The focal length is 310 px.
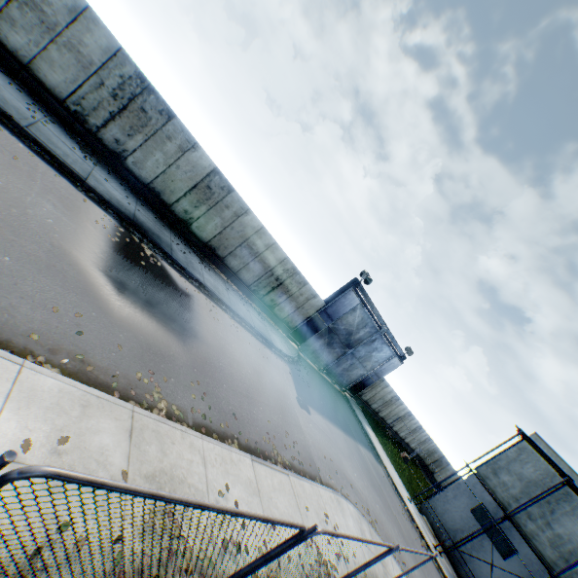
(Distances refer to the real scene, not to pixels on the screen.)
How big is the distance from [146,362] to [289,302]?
42.3 ft

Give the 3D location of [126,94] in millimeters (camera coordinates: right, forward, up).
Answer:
(-5988, 11562, 7132)

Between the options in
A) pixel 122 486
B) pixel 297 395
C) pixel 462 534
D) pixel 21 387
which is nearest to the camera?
pixel 122 486

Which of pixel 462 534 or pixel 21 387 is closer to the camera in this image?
pixel 21 387

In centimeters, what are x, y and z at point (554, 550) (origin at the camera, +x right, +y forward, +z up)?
(1610, 1865, -1587)

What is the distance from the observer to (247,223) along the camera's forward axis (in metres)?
15.8

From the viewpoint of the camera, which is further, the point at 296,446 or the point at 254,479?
the point at 296,446

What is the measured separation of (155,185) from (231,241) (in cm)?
432

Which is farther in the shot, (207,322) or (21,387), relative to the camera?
(207,322)

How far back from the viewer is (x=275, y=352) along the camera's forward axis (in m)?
17.1

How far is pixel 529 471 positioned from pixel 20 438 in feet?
93.8

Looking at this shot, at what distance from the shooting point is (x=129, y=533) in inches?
168

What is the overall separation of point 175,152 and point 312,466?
44.8ft

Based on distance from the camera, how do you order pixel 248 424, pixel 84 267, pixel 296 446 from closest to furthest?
1. pixel 84 267
2. pixel 248 424
3. pixel 296 446

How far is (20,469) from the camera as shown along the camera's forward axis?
1832 millimetres

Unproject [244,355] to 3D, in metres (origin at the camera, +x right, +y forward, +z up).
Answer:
(-1.83, 12.83, -2.76)

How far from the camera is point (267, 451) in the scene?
9345 millimetres

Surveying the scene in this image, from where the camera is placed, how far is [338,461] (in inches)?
566

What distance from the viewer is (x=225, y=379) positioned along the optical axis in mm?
10002

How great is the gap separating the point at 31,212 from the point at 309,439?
12136mm

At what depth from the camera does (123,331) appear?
7221mm

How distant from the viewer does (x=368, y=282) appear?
68.5 ft

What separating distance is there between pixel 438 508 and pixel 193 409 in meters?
24.2
